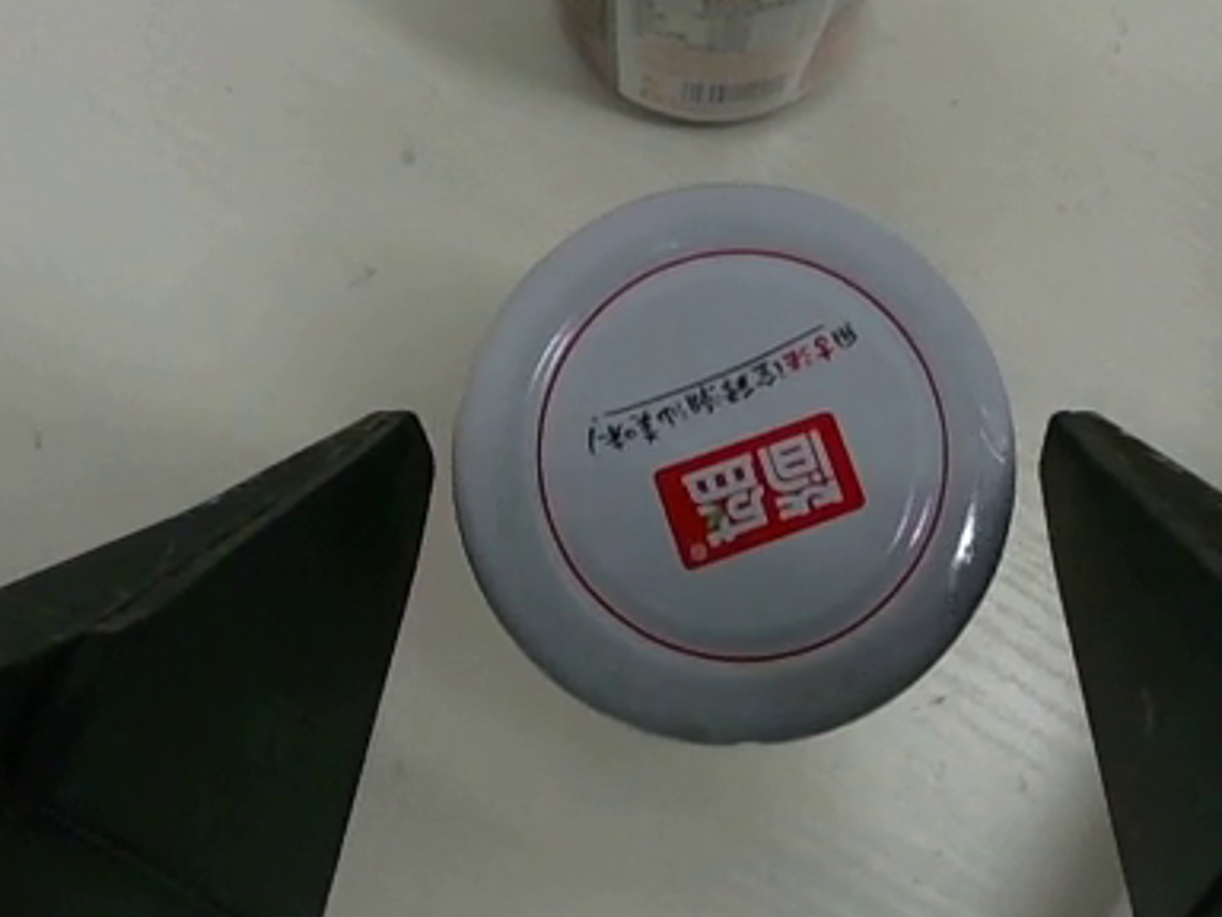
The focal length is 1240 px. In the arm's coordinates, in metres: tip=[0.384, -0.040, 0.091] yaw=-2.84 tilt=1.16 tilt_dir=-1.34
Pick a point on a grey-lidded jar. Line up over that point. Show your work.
Grey-lidded jar: pixel (733, 444)
Where the gripper would land: (729, 442)
Gap right in the picture ≈ -0.001 m
Gap up in the picture ≈ -0.002 m
Picture right, in the arm's axes = (cos(yaw), sin(yaw)) = (cos(-2.84), sin(-2.84)) = (-0.955, -0.297)
Picture up, in the arm's axes = (-sin(yaw), cos(yaw)) = (0.297, -0.955)
Move = gap right × picture right + gap up × picture up = -0.001 × (-0.955, -0.297) + (-0.002) × (0.297, -0.955) = (0.000, 0.002) m
New position = tip + move = (0.384, -0.040) + (0.000, 0.002) = (0.384, -0.038) m
Distance to move = √(0.000² + 0.002²) = 0.002 m
Lined up before the move (within 0.02 m)? 0.002 < 0.02, so yes
